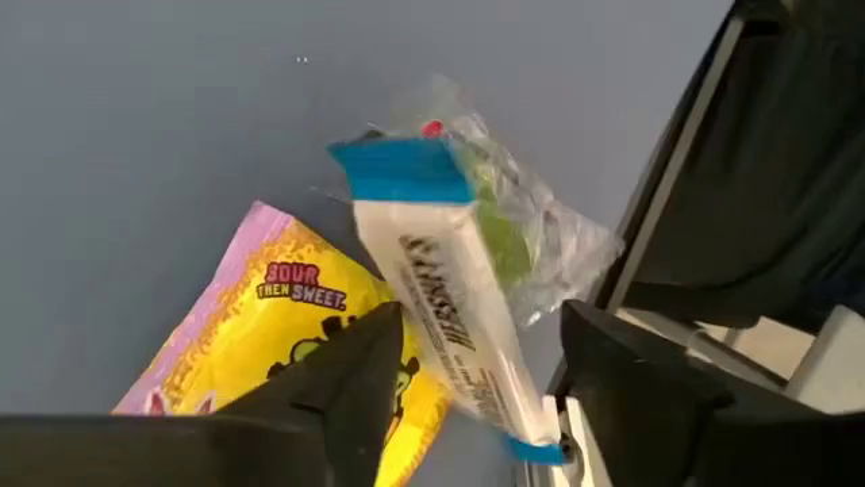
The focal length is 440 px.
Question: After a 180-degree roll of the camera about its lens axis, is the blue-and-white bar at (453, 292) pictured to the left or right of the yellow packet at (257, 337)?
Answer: left

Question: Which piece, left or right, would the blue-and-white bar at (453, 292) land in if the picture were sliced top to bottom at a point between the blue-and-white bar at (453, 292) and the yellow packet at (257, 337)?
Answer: right

